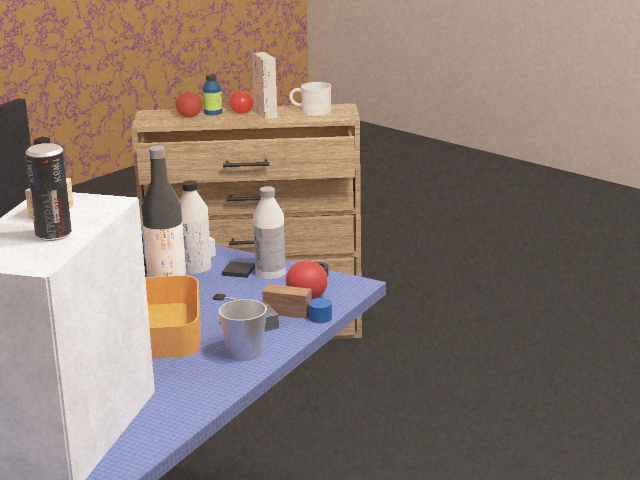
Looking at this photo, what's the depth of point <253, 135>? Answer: 3.55 m, roughly.
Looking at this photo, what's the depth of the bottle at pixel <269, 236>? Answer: 2.44 m, roughly.
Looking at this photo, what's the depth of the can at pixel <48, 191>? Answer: 1.74 m, roughly.
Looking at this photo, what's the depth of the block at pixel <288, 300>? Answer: 2.30 m, roughly.
